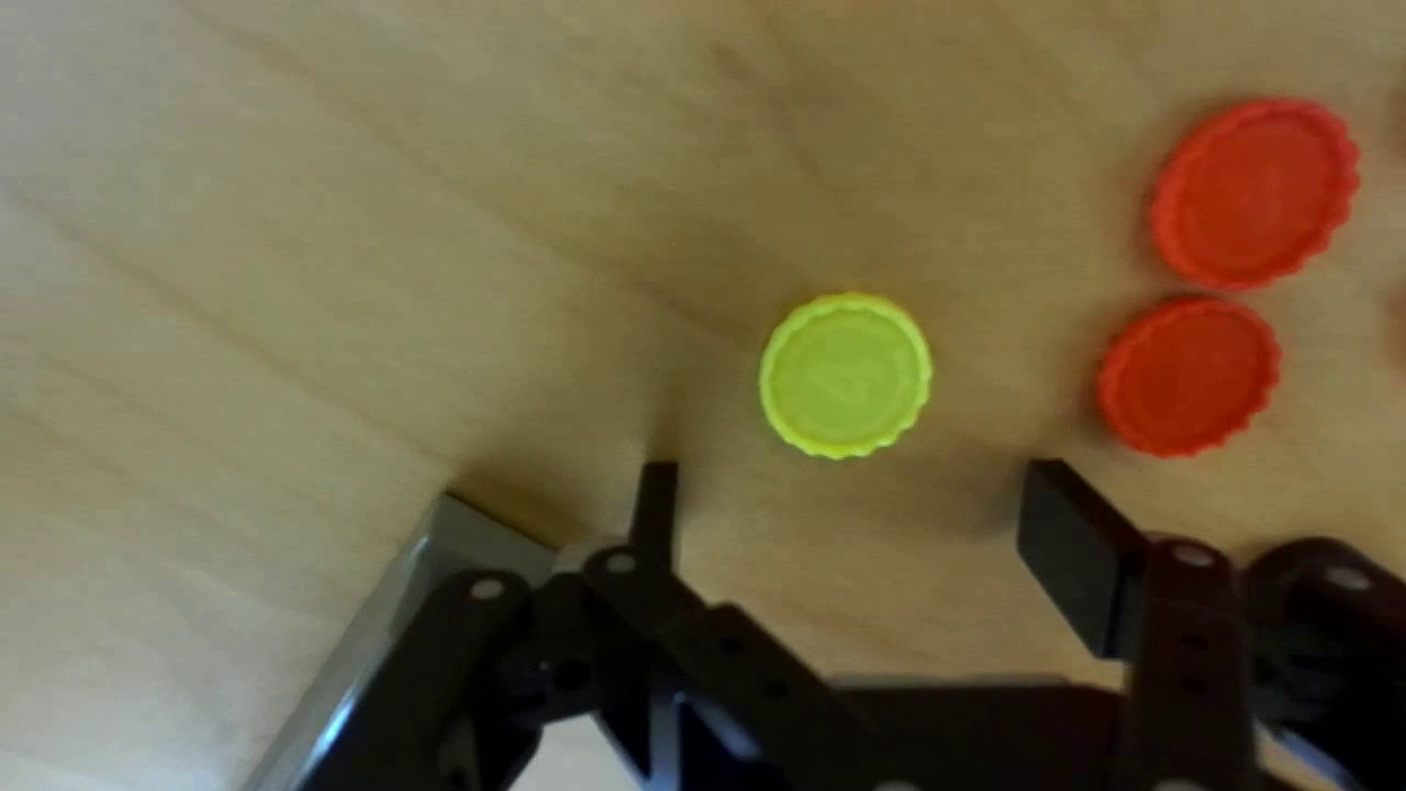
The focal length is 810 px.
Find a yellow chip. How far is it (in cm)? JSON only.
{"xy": [846, 377], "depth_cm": 14.9}
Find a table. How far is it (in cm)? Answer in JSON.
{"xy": [276, 331], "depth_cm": 15.2}
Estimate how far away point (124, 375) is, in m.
0.156
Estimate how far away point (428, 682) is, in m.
0.093
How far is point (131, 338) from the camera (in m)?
0.153
